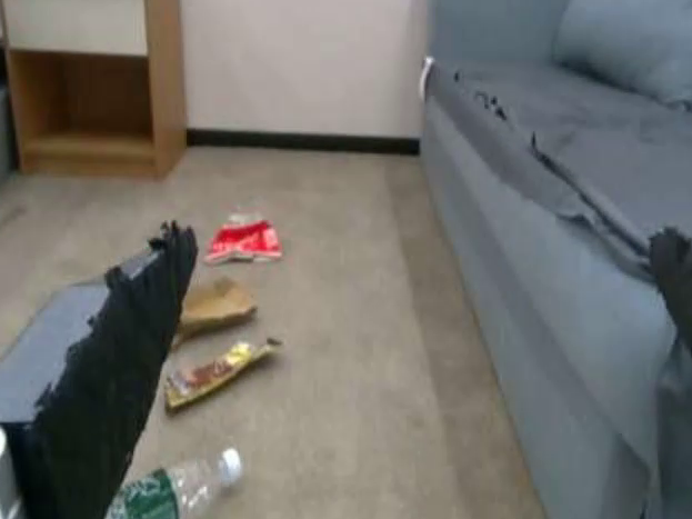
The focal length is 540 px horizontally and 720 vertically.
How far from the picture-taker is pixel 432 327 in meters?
1.040

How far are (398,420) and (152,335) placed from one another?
2.524ft

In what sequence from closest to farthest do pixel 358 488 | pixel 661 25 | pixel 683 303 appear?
pixel 683 303
pixel 358 488
pixel 661 25

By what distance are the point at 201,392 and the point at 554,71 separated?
1.101 metres

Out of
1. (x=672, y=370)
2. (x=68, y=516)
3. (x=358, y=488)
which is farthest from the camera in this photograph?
(x=358, y=488)

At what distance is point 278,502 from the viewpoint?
703 millimetres

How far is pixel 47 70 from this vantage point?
165.6 centimetres

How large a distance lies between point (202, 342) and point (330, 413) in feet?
0.891

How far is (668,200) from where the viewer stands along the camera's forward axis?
61.6 centimetres

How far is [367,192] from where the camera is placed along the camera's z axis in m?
1.604

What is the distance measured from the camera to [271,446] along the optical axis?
2.559 ft

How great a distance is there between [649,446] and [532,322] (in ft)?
0.882

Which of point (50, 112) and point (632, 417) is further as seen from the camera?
point (50, 112)

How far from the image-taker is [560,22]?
64.17 inches

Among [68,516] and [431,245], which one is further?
[431,245]

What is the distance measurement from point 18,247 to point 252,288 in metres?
0.548

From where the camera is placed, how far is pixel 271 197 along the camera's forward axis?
1554 millimetres

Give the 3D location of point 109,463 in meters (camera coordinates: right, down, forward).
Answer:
(-0.035, 0.023, 0.083)

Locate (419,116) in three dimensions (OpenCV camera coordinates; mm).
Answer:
(262, -382, 1898)

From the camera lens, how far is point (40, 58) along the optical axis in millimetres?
1616

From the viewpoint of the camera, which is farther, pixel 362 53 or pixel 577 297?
pixel 362 53

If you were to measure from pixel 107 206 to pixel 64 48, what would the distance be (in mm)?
360

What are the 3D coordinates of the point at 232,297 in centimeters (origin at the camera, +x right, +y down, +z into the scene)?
(-20.8, 5.2, 101.2)
